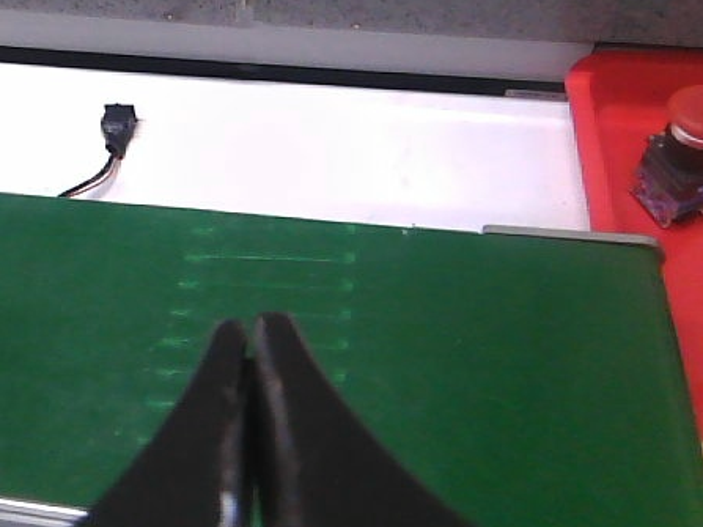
Q: In which direction, right or left, would the red tray at pixel <618, 90> travel across the frame if it were taken away from the middle?
A: right
Q: If you cut the picture in two and binned the half with the part of the red tray at pixel <618, 90>, which half, right or left, did you bin?
A: right
